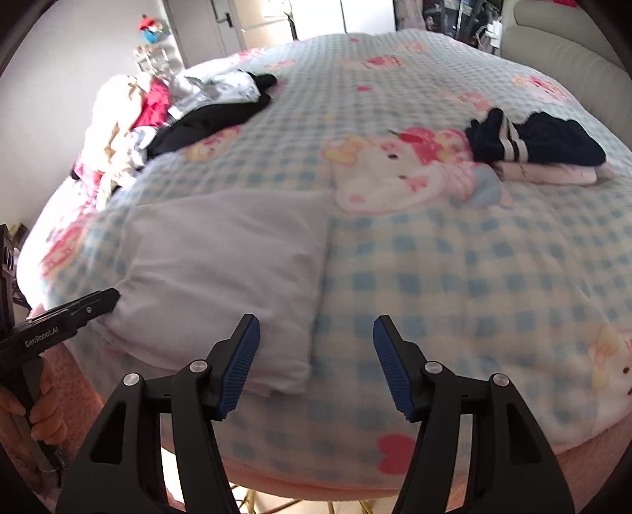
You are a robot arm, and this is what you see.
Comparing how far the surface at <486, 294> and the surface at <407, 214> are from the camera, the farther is the surface at <407, 214>.
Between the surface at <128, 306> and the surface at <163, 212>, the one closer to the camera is the surface at <128, 306>.
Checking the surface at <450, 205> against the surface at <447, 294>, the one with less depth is the surface at <447, 294>.
